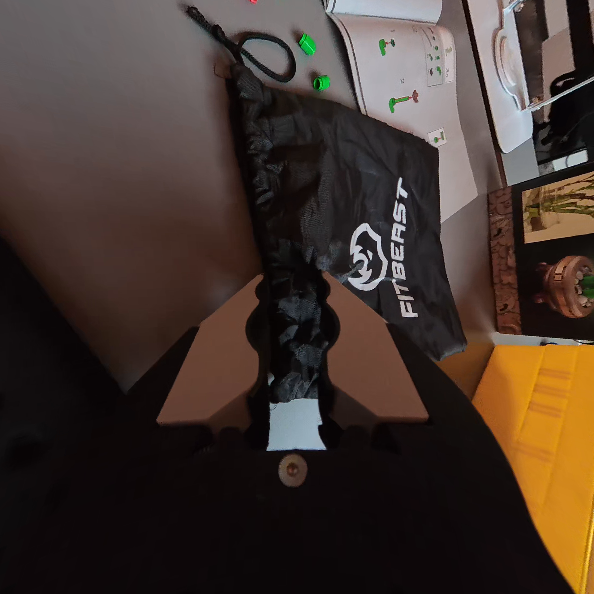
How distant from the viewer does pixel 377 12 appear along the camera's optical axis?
8.54 inches

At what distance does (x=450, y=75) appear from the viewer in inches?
10.83

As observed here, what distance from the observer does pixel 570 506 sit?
0.186 meters

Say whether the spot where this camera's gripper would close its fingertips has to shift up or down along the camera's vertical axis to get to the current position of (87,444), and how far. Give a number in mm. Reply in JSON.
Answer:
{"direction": "down", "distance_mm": 69}

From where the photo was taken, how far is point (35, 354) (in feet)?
0.293

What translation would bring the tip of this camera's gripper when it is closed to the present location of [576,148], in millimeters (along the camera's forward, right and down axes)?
(1580, 1944, -1023)

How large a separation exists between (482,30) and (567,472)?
50.7cm

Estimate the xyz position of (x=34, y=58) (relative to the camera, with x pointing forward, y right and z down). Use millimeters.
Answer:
(102, -108, -98)

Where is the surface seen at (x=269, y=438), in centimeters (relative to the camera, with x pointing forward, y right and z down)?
(15.7, -1.7, 8.9)

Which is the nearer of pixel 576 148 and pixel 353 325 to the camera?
pixel 353 325

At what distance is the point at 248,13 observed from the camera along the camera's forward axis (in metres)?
0.154

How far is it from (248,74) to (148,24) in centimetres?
5.1

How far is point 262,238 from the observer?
0.144m

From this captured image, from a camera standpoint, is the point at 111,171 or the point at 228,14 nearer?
the point at 111,171

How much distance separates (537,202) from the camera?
0.295m

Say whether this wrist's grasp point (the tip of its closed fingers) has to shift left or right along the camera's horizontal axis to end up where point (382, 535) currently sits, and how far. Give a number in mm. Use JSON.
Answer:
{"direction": "right", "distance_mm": 16}

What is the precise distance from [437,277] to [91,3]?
0.290m

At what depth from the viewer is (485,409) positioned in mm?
277

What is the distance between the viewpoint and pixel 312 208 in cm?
14.8

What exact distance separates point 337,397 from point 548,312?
0.366 m

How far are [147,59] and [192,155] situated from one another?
47mm

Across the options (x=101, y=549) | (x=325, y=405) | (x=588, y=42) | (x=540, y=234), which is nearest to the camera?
(x=101, y=549)

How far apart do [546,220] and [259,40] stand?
0.348 meters

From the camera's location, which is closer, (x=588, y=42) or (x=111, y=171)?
(x=111, y=171)

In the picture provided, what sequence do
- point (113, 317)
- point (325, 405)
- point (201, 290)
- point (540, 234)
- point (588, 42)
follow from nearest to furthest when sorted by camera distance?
point (325, 405)
point (113, 317)
point (201, 290)
point (540, 234)
point (588, 42)

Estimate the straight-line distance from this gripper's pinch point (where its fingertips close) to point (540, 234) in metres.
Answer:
0.327

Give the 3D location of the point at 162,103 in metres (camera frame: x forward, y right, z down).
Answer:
(0.128, -0.069, -0.099)
